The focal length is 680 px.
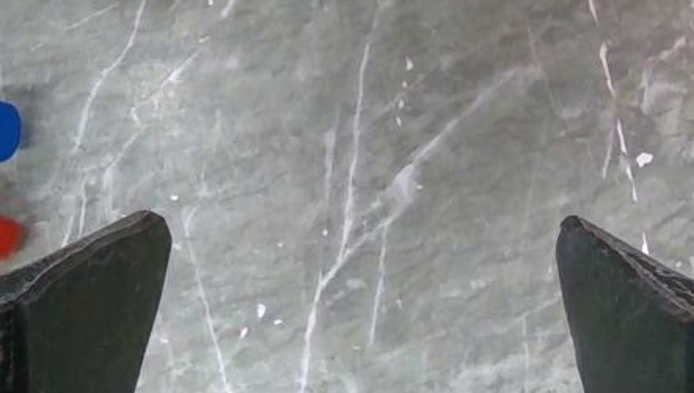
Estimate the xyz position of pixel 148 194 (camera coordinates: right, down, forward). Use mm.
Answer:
(-100, -2, 350)

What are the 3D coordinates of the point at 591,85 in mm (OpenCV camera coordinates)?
(126, -57, 339)

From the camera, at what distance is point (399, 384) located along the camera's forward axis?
33.2 cm

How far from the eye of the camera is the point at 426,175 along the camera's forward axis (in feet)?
1.118

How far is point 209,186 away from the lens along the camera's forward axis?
34.8 centimetres

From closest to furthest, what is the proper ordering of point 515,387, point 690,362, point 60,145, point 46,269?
1. point 690,362
2. point 46,269
3. point 515,387
4. point 60,145

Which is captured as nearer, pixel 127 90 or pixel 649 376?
pixel 649 376

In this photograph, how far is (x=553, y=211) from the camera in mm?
334

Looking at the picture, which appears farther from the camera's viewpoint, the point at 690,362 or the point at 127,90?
the point at 127,90

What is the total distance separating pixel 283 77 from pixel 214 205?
0.242 feet

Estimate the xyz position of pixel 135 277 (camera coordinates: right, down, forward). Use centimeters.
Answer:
(-4.1, 1.5, 13.6)

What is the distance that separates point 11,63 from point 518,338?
0.297 m

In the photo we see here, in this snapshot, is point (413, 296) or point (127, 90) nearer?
point (413, 296)

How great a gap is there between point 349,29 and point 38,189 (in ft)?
0.588

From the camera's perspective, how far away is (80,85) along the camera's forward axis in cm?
35.9

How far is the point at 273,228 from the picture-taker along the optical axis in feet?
1.128

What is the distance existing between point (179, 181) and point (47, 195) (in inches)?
2.68

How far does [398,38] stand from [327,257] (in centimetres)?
11.8

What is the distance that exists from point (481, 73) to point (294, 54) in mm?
98

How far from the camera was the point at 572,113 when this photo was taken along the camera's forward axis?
0.338 m

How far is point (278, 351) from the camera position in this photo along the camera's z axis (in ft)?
1.108

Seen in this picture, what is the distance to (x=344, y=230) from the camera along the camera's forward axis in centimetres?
34.1

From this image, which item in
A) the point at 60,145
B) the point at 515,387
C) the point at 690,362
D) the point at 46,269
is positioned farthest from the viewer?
the point at 60,145
